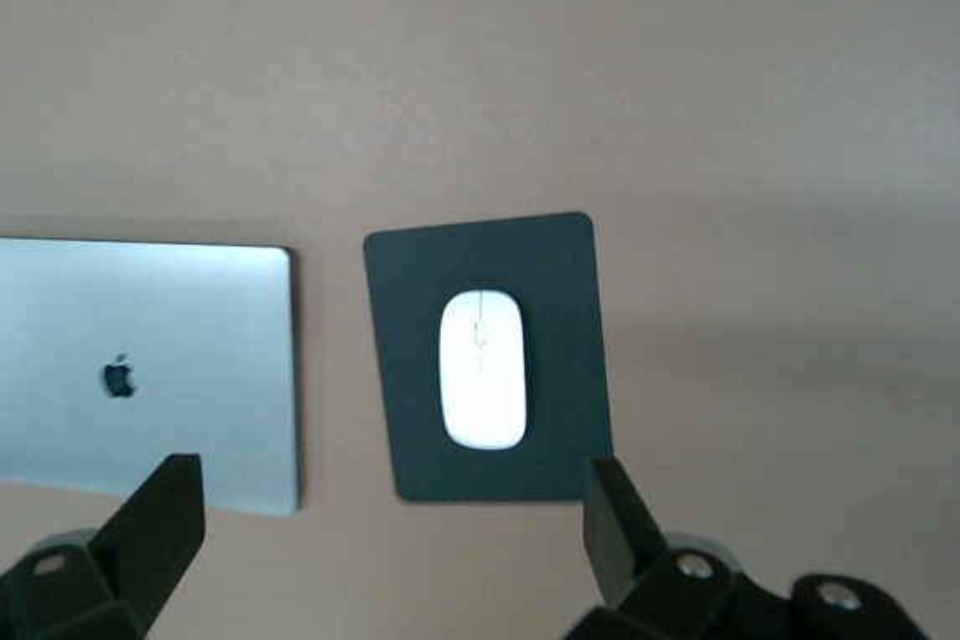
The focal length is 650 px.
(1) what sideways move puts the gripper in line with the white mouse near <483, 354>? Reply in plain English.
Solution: Laterally, the white mouse near <483, 354> lies away from the gripper tips by 4.3 centimeters right.
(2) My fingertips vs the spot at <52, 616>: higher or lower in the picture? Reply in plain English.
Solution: The fingertips are higher in the picture.
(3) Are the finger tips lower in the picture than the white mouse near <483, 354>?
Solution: Yes.
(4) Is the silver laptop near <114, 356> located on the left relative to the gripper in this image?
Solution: yes
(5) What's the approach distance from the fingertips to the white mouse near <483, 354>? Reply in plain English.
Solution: Looking down the gripper's axis, the fingertips are behind the white mouse near <483, 354> by 27.9 centimeters.
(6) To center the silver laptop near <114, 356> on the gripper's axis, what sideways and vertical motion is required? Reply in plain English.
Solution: The alignment correction needed for the silver laptop near <114, 356> in the gripper frame is 24.7 centimeters left and 5.8 centimeters down.
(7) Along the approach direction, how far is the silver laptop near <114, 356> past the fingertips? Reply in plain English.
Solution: The approach-axis offset between the TCP and the silver laptop near <114, 356> is 35.1 centimeters.
